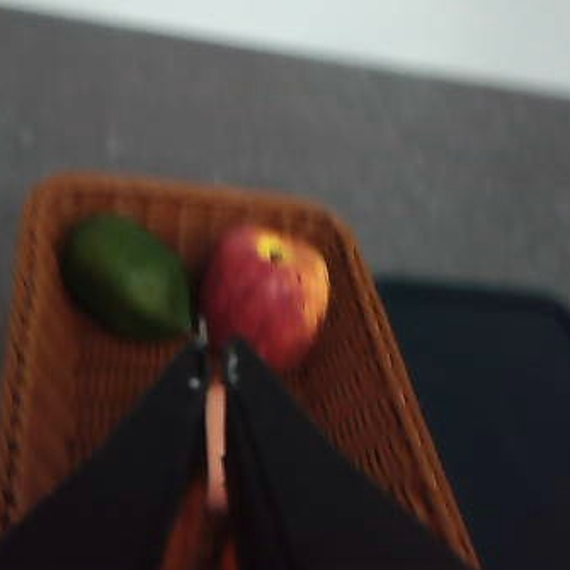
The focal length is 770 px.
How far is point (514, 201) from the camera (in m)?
0.669
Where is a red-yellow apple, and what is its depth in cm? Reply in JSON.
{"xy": [266, 278], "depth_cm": 39.8}
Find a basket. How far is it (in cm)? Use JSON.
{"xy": [74, 376], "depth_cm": 40.6}
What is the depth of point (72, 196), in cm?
44.4
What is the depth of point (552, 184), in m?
0.706
